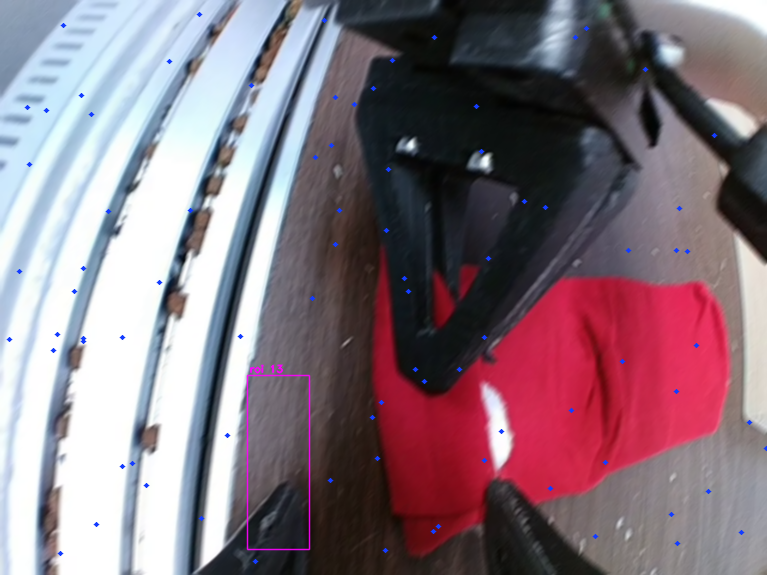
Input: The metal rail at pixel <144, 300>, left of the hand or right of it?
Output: Aligning the TCP with the metal rail at pixel <144, 300> requires a shift to the left.
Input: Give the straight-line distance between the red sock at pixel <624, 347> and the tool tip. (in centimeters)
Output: The distance from the fingertips to the red sock at pixel <624, 347> is 12.2 centimetres.
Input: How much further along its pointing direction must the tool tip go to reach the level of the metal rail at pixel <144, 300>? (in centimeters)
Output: In the pointing direction, the distance still to close between the jaws and the metal rail at pixel <144, 300> is 3.8 centimetres.
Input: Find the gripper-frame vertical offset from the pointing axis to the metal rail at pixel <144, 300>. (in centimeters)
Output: The gripper's vertical error to the metal rail at pixel <144, 300>, expressed in its own frame, is 3.8 centimetres up.
